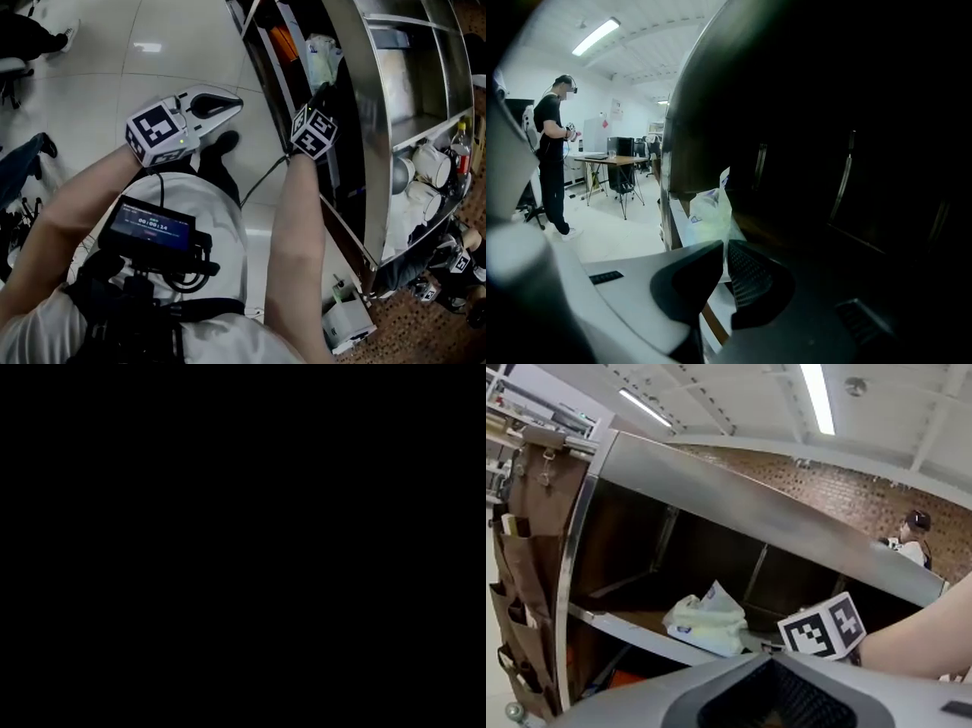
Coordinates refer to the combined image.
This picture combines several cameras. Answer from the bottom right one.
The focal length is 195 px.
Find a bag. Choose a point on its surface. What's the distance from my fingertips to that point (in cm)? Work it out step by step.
Where the fingertips would meet: pixel (772, 649), depth ≈ 11.0 cm
Bag: pixel (703, 622), depth ≈ 33.9 cm
Forward = object depth - fingertip depth = 33.9 - 11.0 = 22.9 cm
Right of the fingertips ≈ -10.9 cm
Down from the fingertips ≈ 6.2 cm
Distance = √(forward² + right² + down²) = √(22.9² + (-10.9)² + 6.2²) = 26.1 cm
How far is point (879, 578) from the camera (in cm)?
30.9
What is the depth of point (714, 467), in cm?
24.8
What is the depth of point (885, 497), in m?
2.095
